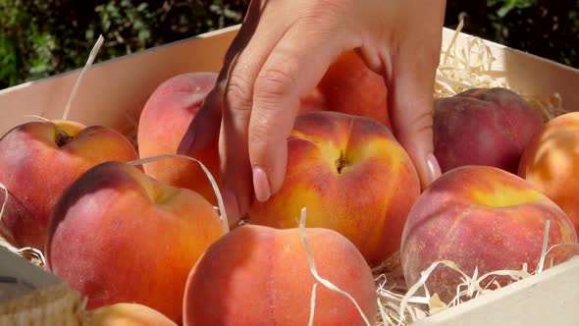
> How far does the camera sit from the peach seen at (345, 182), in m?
0.55
